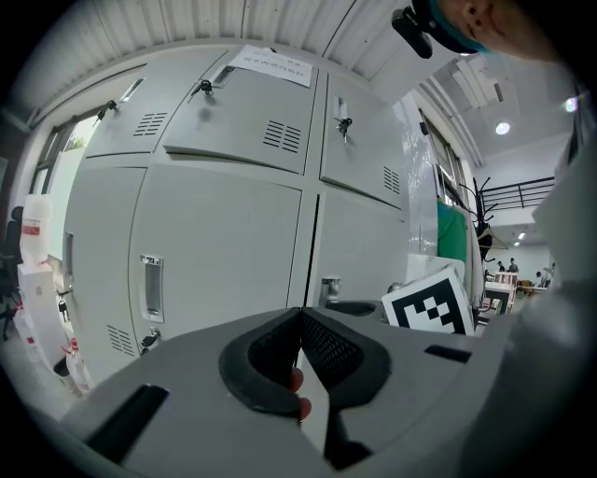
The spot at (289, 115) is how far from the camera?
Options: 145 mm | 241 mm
241 mm
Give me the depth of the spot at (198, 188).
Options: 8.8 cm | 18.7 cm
18.7 cm
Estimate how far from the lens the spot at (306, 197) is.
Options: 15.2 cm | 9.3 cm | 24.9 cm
24.9 cm
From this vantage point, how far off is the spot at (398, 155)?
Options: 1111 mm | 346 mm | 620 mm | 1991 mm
346 mm
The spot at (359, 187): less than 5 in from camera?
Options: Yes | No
No
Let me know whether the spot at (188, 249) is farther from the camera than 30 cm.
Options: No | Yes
No
